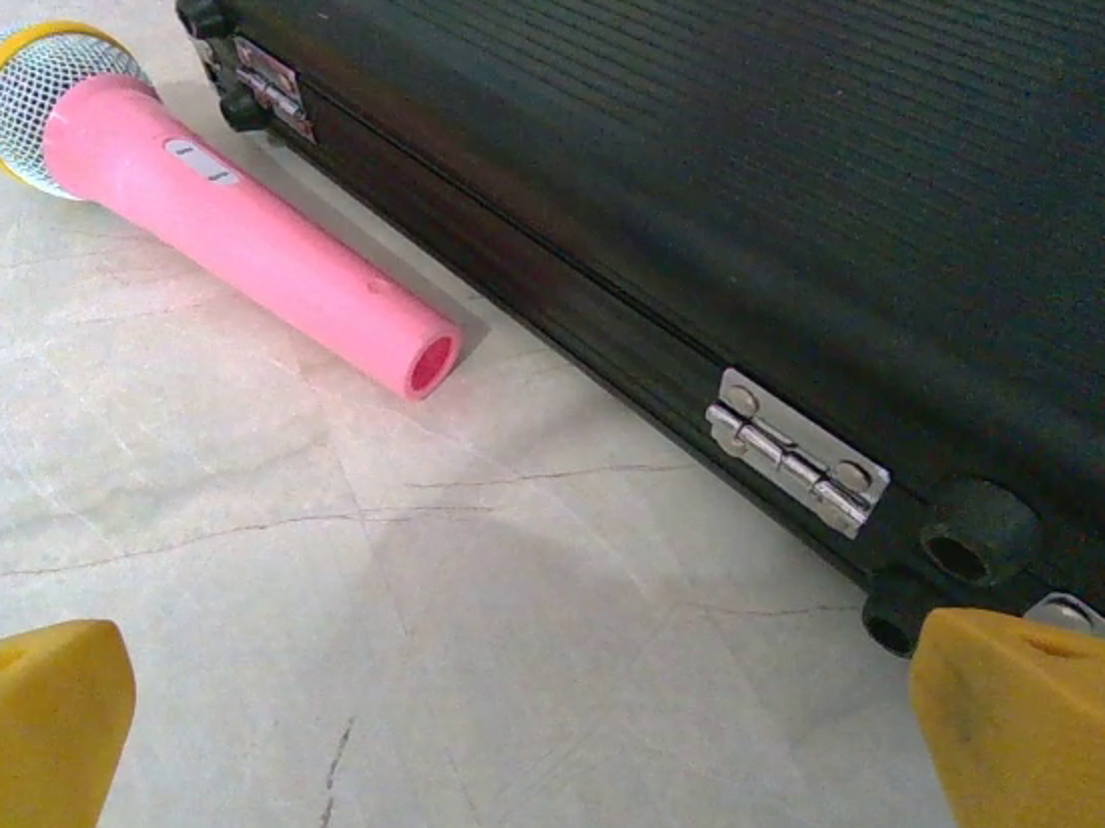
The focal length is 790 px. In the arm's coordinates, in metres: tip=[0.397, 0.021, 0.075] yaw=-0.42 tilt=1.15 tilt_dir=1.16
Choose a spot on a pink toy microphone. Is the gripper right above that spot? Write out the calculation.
Pink toy microphone: pixel (217, 211)
Going straight down, the gripper lands at: (536, 784)
Error right in the image ≈ -0.078 m
Error up in the image ≈ 0.127 m
Image right, in the arm's axes = (cos(yaw), sin(yaw)) = (cos(-0.42), sin(-0.42)) = (0.913, -0.408)
Image up, in the arm's axes = (-sin(yaw), cos(yaw)) = (0.408, 0.913)
Move = error right × image right + error up × image up = -0.078 × (0.913, -0.408) + 0.127 × (0.408, 0.913) = (-0.019, 0.148) m
New position = tip + move = (0.397, 0.021) + (-0.019, 0.148) = (0.378, 0.169) m
Length of the move = √((-0.019)² + 0.148²) = 0.149 m
Lined up (within 0.02 m)? 0.149 ≥ 0.02, so no
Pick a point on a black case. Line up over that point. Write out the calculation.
Black case: pixel (779, 141)
Going straight down, the gripper lands at: (536, 784)
Error right in the image ≈ 0.047 m
Error up in the image ≈ 0.084 m
Image right, in the arm's axes = (cos(yaw), sin(yaw)) = (cos(-0.42), sin(-0.42)) = (0.913, -0.408)
Image up, in the arm's axes = (-sin(yaw), cos(yaw)) = (0.408, 0.913)
Move = error right × image right + error up × image up = 0.047 × (0.913, -0.408) + 0.084 × (0.408, 0.913) = (0.077, 0.058) m
New position = tip + move = (0.397, 0.021) + (0.077, 0.058) = (0.474, 0.079) m
Length of the move = √(0.077² + 0.058²) = 0.096 m
Lined up before moving (within 0.02 m)? 0.096 ≥ 0.02, so no
